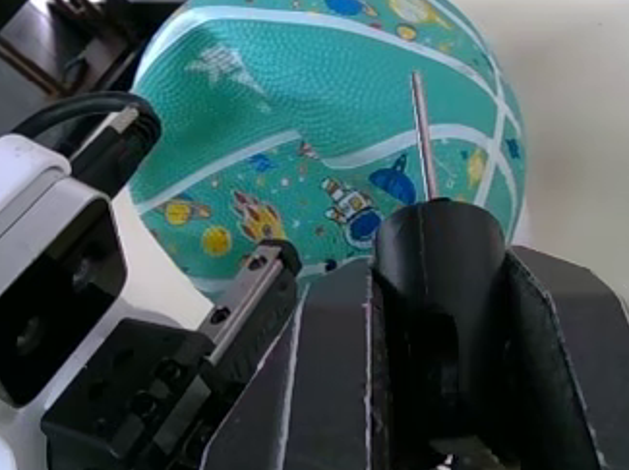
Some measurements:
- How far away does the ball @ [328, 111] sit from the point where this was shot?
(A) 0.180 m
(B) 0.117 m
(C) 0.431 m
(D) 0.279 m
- D
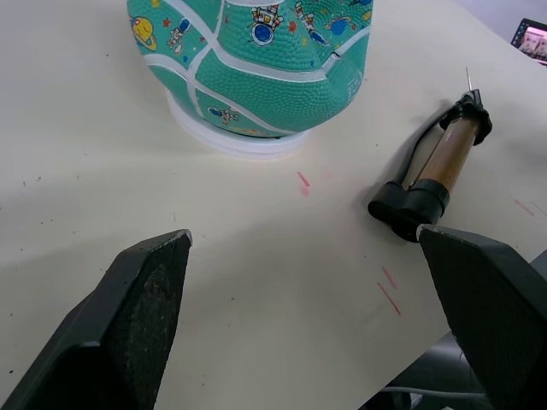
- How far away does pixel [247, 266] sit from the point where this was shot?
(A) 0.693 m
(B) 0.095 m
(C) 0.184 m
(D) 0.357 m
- C
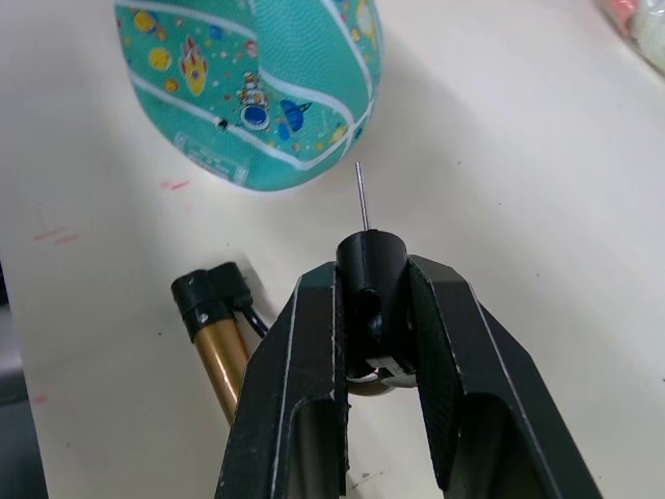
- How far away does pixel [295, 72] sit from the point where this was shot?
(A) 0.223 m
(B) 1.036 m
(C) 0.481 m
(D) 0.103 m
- A
